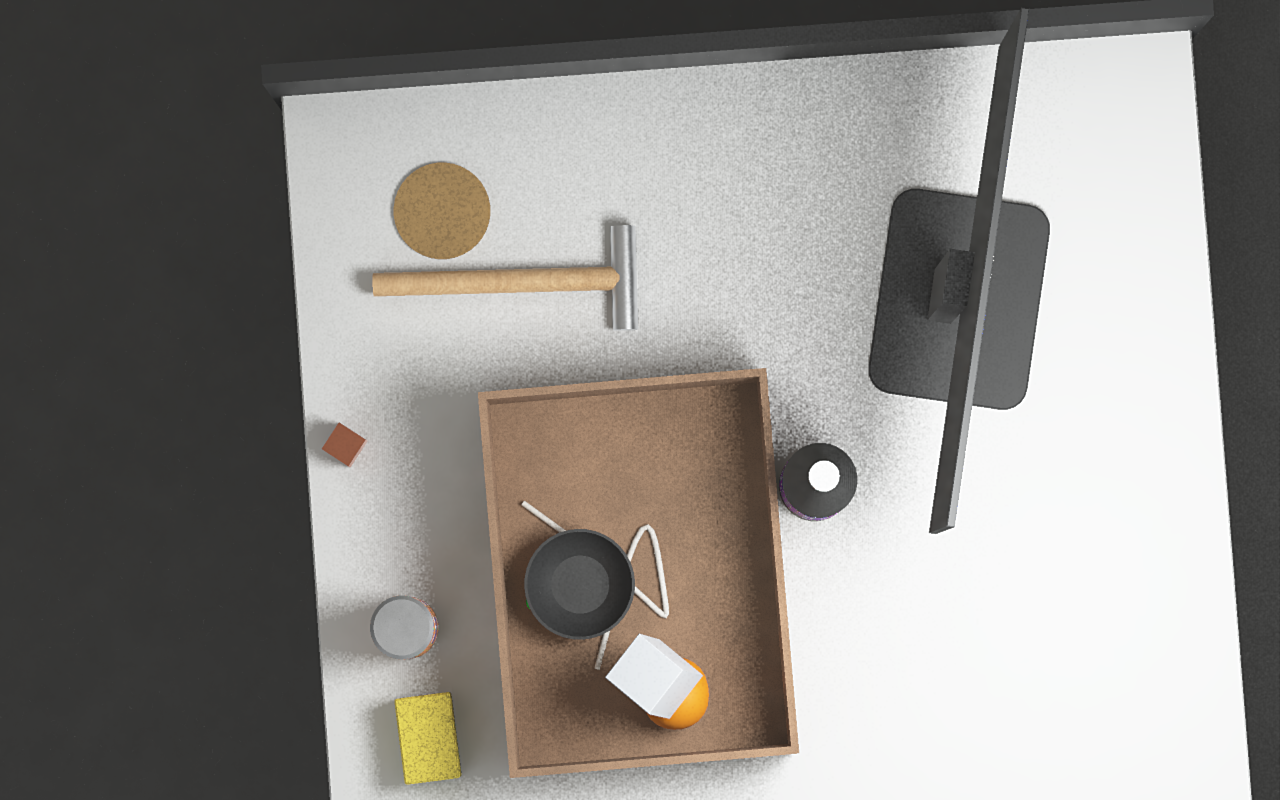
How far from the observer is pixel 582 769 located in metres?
4.976

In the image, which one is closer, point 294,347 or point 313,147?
point 313,147

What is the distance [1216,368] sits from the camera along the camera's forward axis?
511.5 centimetres

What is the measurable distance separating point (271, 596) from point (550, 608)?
79.4 cm

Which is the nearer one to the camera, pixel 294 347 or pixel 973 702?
pixel 973 702

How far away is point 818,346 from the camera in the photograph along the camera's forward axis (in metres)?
5.117

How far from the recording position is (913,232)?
16.773 ft

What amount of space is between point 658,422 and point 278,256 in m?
0.866

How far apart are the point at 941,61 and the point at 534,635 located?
2.453 ft

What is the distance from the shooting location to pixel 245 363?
5.813 metres

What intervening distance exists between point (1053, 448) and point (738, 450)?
33.4 centimetres

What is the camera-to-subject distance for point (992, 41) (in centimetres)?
510.1

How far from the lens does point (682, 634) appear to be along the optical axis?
5.099m

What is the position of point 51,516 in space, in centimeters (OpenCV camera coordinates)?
(-70.8, 14.0, 580.5)

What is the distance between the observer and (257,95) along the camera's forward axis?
5.829m

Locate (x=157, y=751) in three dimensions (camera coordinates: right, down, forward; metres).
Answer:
(-0.579, 0.422, 5.791)
